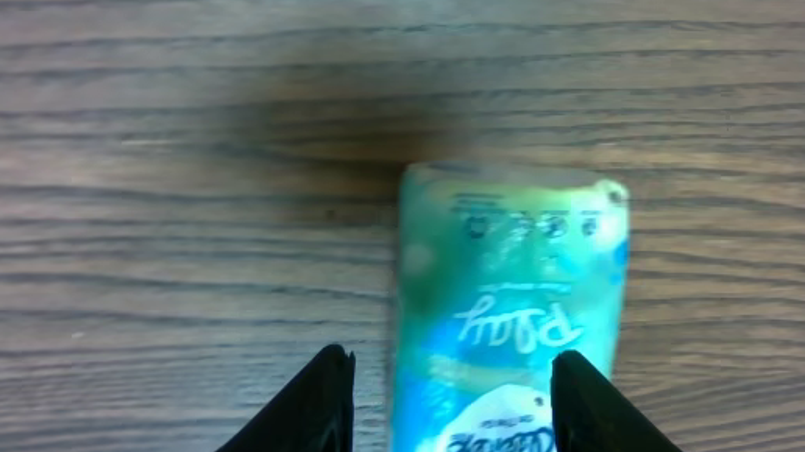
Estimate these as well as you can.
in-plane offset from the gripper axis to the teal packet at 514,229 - Right: 1.0 centimeters, up: 1.9 centimeters
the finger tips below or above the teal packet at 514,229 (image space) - Below
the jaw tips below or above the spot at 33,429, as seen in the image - Above
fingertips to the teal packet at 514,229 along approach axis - 2.1 centimeters
